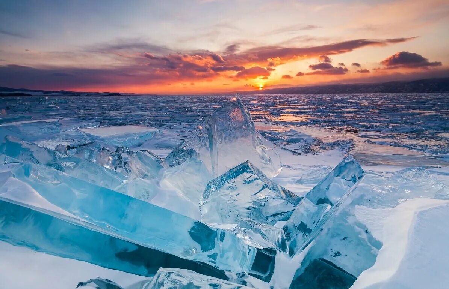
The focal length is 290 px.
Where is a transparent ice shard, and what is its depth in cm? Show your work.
Pixel: (137, 219)
Endpoints: (11, 172), (251, 262)
Span in the image = sqrt((251 - 11)**2 + (262 - 172)**2) = 256 px
Actual span ~ 95.0 cm
Distance from the camera = focal length * actual span / span in the image = 290 * 95.0 / 256 = 107.6 cm
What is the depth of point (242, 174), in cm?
132.7
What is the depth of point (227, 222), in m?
1.356
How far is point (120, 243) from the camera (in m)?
0.936
